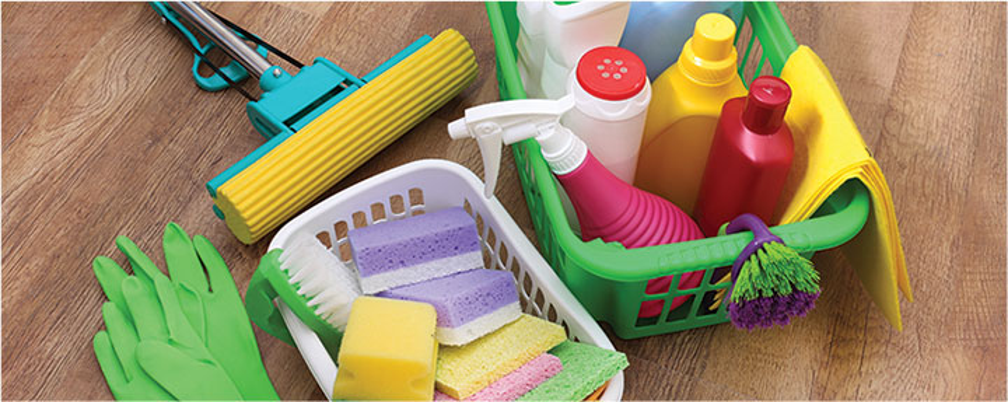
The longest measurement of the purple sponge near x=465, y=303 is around 10.2 centimeters.
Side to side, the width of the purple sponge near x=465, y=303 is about 5.2 centimeters.
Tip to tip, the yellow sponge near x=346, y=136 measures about 24.5 centimeters.
